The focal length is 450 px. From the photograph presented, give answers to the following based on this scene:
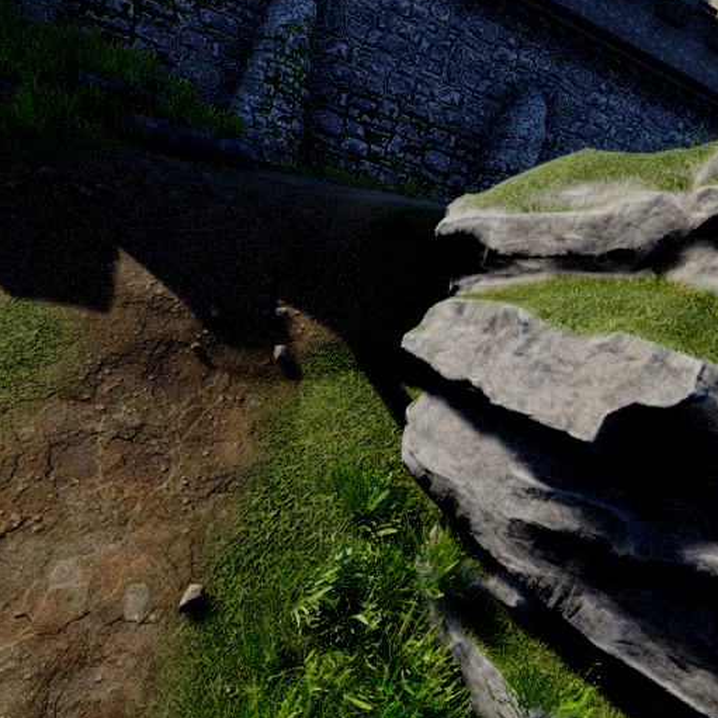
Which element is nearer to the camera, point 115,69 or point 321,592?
point 321,592

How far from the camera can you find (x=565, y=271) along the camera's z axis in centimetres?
450

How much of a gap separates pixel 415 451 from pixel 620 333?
8.80 feet

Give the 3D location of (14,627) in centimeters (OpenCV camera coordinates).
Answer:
(-298, 231, 376)

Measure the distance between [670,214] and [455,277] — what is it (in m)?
2.32

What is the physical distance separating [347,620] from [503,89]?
67.2 ft

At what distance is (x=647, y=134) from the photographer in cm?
2166

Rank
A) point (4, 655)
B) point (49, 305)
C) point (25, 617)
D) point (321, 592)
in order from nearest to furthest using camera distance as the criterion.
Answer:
1. point (4, 655)
2. point (25, 617)
3. point (321, 592)
4. point (49, 305)

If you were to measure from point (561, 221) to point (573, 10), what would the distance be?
19202 millimetres

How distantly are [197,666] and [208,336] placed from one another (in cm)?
456

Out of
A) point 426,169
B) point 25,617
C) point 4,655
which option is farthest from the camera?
point 426,169

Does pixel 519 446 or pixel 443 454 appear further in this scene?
pixel 443 454

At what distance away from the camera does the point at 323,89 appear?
16.6 m

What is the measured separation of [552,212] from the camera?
4501 mm

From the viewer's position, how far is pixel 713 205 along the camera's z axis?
3755mm

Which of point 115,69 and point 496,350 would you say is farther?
point 115,69

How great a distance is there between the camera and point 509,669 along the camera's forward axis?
419 cm

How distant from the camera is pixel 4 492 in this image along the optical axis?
4443mm

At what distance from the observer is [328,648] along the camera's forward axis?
191 inches

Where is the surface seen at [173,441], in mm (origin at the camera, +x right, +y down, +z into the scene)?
(-2462, 1087, 5807)

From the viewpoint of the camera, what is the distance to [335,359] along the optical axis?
7831 mm

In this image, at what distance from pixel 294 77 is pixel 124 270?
11363 millimetres

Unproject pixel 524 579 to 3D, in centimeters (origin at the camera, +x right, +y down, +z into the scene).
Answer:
(152, 204, 440)
